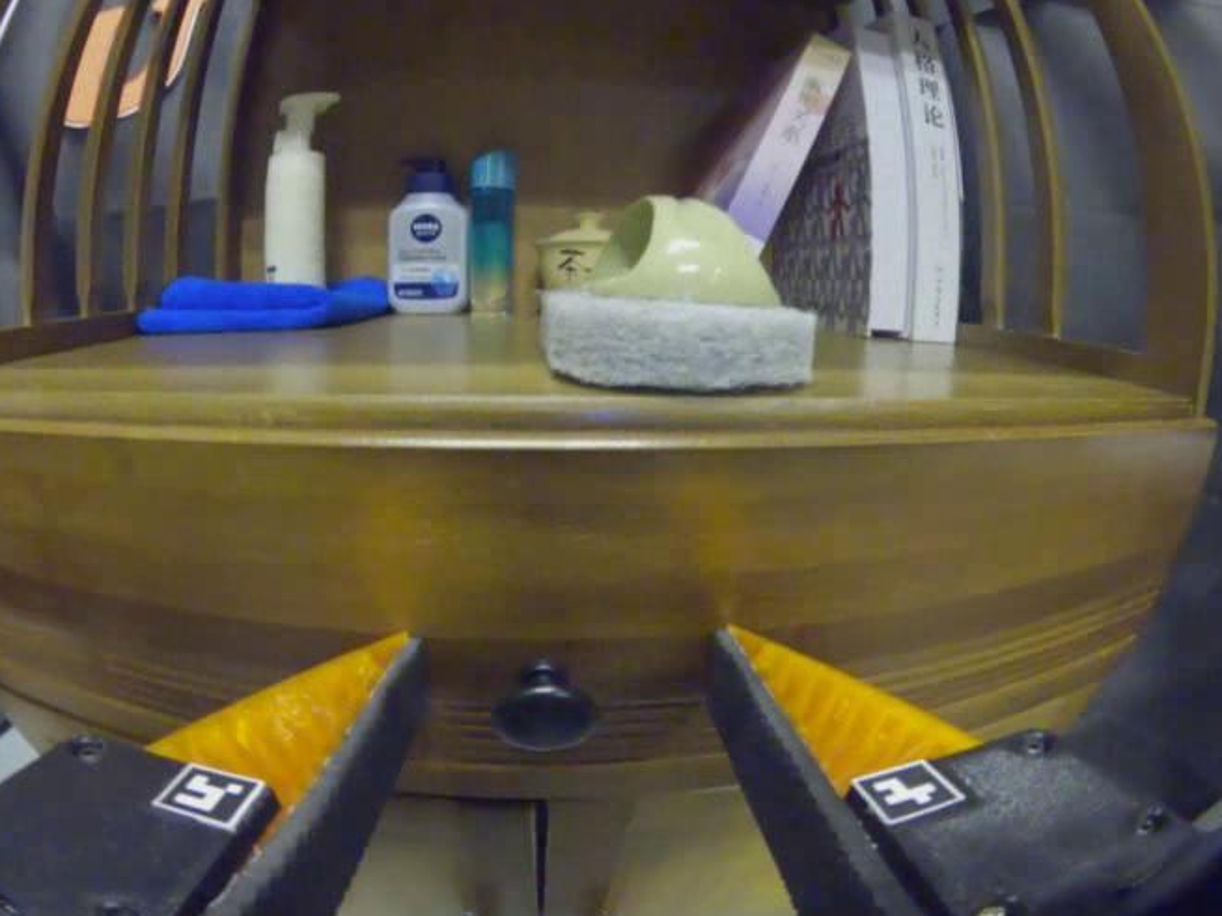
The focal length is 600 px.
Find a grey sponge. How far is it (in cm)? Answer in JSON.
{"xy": [620, 340], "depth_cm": 14.8}
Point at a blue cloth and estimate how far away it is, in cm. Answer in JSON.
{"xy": [206, 308], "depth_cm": 32.5}
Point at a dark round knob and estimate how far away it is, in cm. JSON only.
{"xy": [545, 719], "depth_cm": 13.1}
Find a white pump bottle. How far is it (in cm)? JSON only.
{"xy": [297, 168], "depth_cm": 36.9}
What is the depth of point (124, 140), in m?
0.263
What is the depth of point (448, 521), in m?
0.134
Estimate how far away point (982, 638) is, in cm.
15.4
